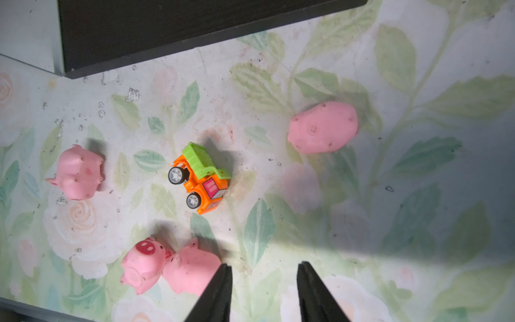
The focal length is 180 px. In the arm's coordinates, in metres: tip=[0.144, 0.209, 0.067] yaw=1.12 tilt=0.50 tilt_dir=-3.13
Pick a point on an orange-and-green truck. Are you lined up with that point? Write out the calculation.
Orange-and-green truck: at (200, 178)
Spot straight below the gripper: (276, 229)
Gap right in the image ~ -0.055 m
Gap up in the image ~ 0.040 m
Image right, in the arm's axes = (cos(yaw), sin(yaw)) = (cos(1.12), sin(1.12)) = (0.436, 0.900)
Image up, in the arm's axes = (-sin(yaw), cos(yaw)) = (-0.900, 0.436)
Move = gap right * image right + gap up * image up = -0.055 * (0.436, 0.900) + 0.040 * (-0.900, 0.436) = (-0.060, -0.032) m
New position = tip + move = (0.144, 0.209) + (-0.060, -0.032) = (0.084, 0.177) m
Distance to move = sqrt((-0.060)**2 + (-0.032)**2) = 0.068 m
Lined up (within 0.02 m)? 0.068 >= 0.02, so no
